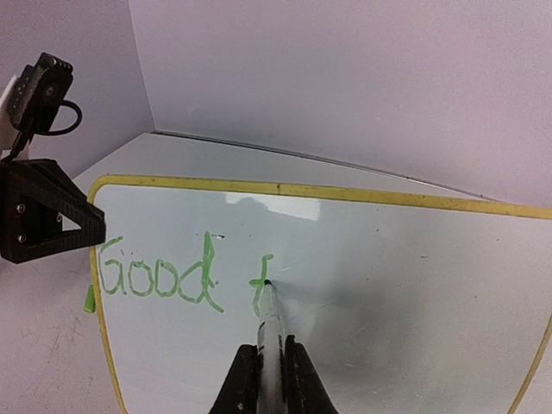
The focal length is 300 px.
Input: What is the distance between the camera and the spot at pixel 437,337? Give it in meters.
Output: The camera is 0.128 meters from the spot at pixel 437,337.
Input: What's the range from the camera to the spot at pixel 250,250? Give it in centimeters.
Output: About 14.7 centimeters from the camera.
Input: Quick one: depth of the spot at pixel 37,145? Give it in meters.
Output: 0.524 meters or so.
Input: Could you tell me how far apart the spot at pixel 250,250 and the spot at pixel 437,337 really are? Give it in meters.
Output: About 0.109 meters, straight-line.
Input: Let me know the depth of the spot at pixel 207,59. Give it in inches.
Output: Depth: 24.2 inches.
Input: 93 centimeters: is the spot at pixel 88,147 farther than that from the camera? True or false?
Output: False
